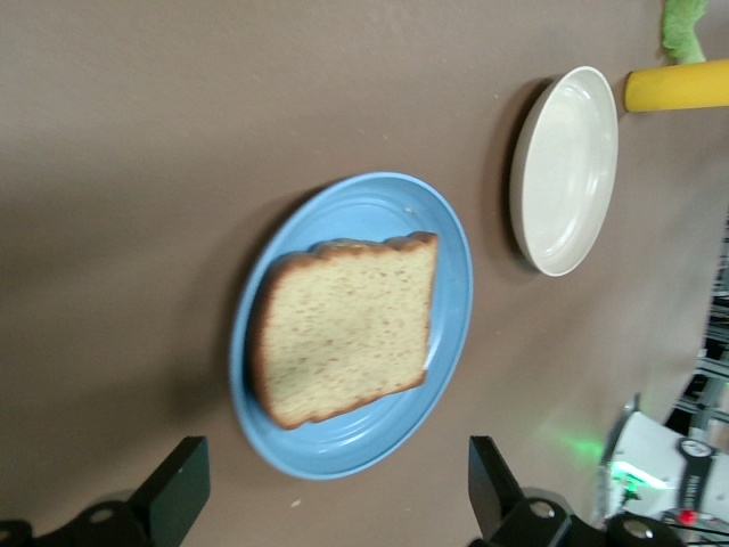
Query: What's the left-right separation from the fingertips to the blue plate @ (443, 245)? (in m) Roughly is fine.
Result: 0.06 m to the right
Query: My hand camera: how far up or down to the beige plate @ (563, 172) from my aim? (in m) Roughly is fine.
Result: 0.14 m up
Query: How big is the sideways gap from the hand to the beige plate @ (563, 172), and which way? (in m) Roughly is fine.
Result: 0.21 m to the right
Query: Which direction along the image's vertical axis must the gripper shift to point at the blue plate @ (443, 245)?
Result: up
